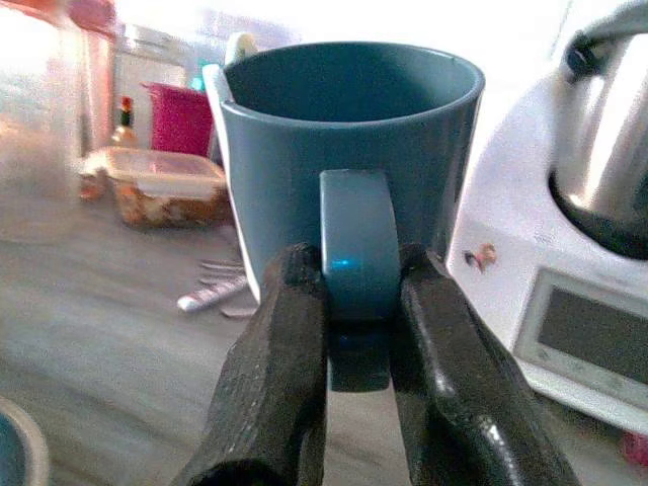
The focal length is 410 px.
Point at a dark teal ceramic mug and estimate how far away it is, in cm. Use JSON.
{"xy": [345, 137], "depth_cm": 9.1}
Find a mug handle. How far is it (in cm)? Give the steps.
Location: (360, 263)
Edge pixels: (322, 246), (397, 244)
Span in the image = sqrt((397 - 322)**2 + (246 - 244)**2) = 75 px
Actual span ~ 1.5 cm
Distance = focal length * actual span / span in the image = 410 * 1.5 / 75 = 8.2 cm
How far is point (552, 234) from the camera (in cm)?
33.0
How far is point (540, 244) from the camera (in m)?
0.33
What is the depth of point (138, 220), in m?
0.45
